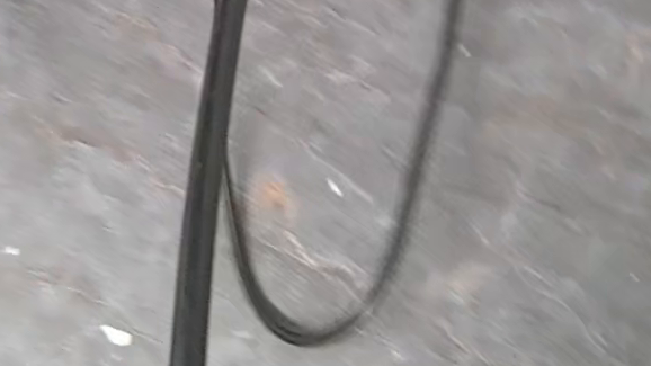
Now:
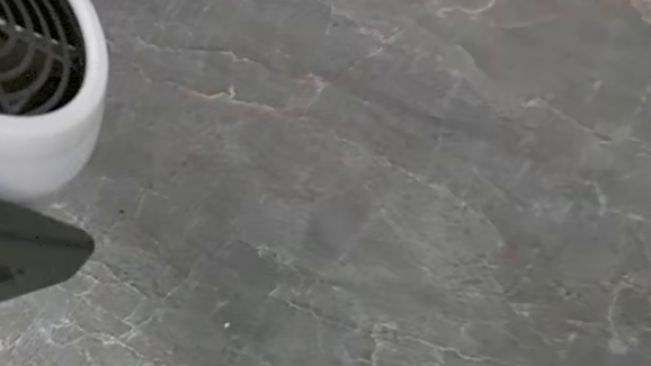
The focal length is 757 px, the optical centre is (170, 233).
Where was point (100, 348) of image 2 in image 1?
[329, 85]
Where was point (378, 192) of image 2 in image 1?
out of view
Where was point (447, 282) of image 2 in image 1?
out of view
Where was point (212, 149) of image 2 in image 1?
out of view
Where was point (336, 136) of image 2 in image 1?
out of view
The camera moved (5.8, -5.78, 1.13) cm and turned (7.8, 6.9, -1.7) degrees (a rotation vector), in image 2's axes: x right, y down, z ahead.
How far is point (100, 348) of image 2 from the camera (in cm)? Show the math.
In image 1: (329, 85)
Lens distortion: small, but non-square pixels can throw off triangulation
Depth by eye ≈ 31.4 cm
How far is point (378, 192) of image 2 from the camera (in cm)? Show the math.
In image 1: out of view, so can't triangulate
Depth by eye ≈ 31.8 cm
